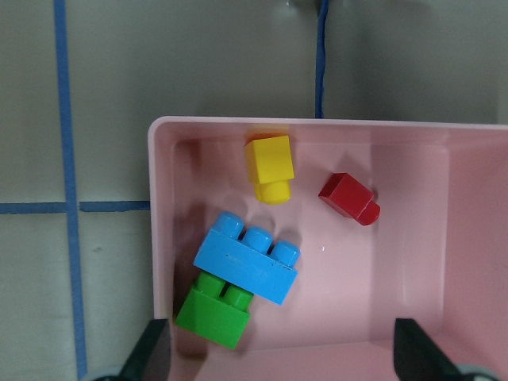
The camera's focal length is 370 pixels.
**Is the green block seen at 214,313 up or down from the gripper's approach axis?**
down

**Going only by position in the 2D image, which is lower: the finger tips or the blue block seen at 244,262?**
the finger tips

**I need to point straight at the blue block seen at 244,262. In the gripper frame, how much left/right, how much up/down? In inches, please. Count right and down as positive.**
-1.0, 1.1

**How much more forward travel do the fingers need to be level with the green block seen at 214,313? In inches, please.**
7.0

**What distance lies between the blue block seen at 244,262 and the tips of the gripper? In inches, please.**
7.3

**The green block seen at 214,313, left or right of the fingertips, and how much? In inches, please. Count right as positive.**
-2.1

